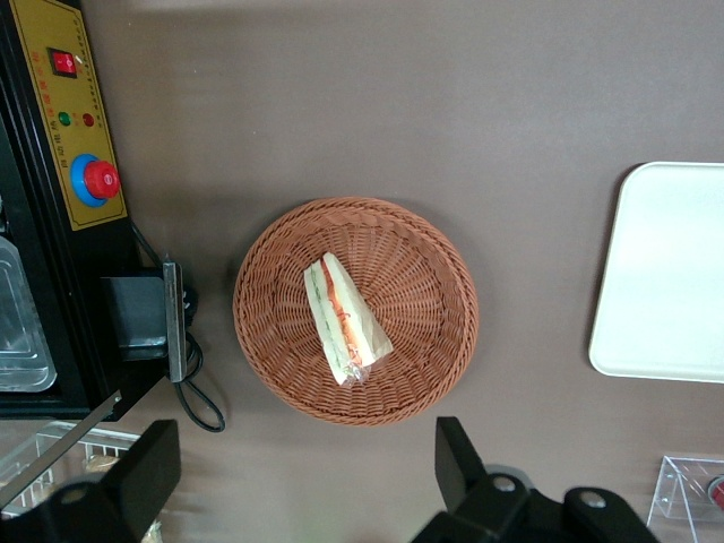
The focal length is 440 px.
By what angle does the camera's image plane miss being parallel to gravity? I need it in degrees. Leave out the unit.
72
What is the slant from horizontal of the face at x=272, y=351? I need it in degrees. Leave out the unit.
57
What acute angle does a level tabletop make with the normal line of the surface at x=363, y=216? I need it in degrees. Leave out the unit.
33
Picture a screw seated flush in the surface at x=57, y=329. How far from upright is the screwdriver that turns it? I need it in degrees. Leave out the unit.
1
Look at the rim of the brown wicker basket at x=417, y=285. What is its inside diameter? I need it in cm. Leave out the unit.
27.4
